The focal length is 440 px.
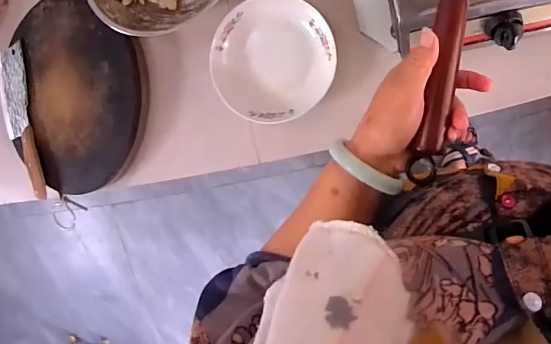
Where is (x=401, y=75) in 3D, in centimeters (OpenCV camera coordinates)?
(10.7, -8.2, 35.3)

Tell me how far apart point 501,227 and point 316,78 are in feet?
1.221

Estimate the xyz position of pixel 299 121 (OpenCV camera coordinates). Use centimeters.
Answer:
(3.4, -7.2, 62.4)

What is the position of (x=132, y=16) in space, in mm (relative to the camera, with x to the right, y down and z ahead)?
(-239, -227, 642)

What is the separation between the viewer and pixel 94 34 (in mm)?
640

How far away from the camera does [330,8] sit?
606mm

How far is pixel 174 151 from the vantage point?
0.709 metres

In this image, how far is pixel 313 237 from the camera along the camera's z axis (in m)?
0.248

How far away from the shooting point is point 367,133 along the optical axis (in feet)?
1.183

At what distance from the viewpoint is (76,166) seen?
2.256 ft

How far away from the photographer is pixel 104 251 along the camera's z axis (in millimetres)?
1485

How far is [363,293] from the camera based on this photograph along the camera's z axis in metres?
0.208

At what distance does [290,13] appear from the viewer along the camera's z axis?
595mm
